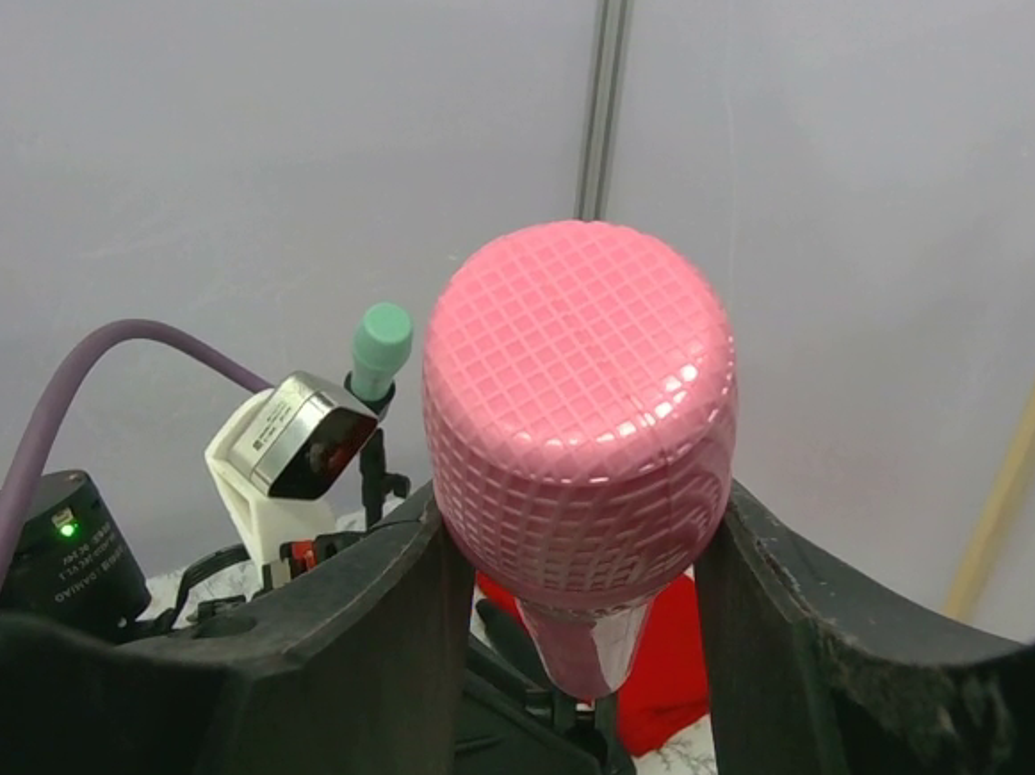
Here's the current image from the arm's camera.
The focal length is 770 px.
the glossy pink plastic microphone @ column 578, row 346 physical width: 39 millimetres
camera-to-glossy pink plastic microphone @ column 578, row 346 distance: 96 millimetres
